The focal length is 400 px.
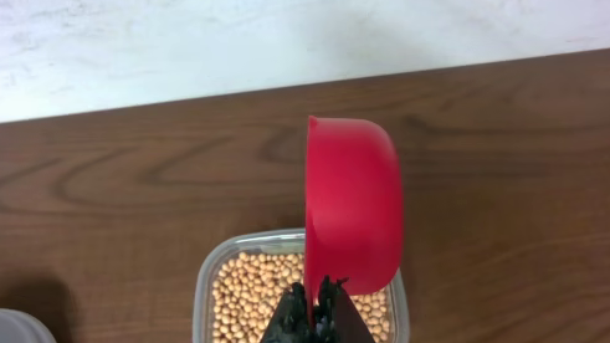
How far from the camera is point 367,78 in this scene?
50.3 cm

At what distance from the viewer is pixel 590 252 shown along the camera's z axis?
37.9 centimetres

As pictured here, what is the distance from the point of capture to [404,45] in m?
0.468

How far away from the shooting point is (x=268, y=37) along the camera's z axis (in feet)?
1.430

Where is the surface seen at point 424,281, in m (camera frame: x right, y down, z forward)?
(0.112, 0.104, 0.378)

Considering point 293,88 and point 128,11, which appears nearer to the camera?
point 128,11

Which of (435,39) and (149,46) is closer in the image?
(149,46)

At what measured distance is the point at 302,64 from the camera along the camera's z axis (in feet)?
1.555

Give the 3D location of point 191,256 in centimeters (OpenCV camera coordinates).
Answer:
(-11.3, 8.5, 40.1)

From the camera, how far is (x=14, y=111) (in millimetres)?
486

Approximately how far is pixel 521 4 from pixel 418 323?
13.90 inches

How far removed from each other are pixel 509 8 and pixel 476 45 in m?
0.053

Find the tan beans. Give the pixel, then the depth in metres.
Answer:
[251, 306], 0.323 metres

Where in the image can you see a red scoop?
(353,205)

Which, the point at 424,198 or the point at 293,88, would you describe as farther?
the point at 293,88

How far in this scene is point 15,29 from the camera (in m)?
0.388

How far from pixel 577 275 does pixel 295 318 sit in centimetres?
39.0

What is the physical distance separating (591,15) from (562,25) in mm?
32

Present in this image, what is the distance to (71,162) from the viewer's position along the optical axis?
46.7 cm
